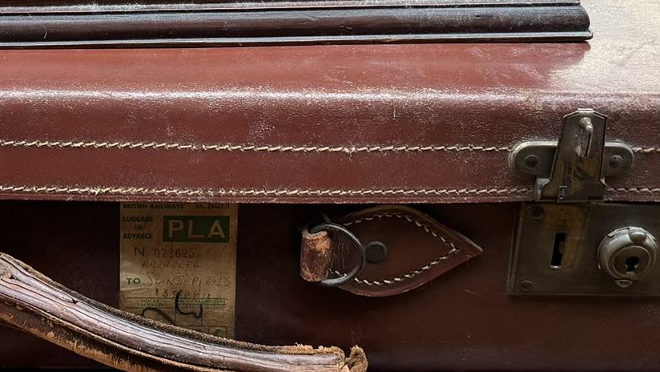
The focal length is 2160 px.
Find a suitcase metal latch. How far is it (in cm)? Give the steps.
Pixel: (592, 223)
Edges: (521, 142), (658, 297)
Span in the image = √((658 − 521)² + (297 − 142)²) = 207 px
Real span ≈ 8.0 cm
Depth = focal length × real span ÷ span in the image = 2160 × 8.0 ÷ 207 = 83.5 cm
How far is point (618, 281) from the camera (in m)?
0.848
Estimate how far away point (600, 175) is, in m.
0.829
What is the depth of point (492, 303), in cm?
86.5
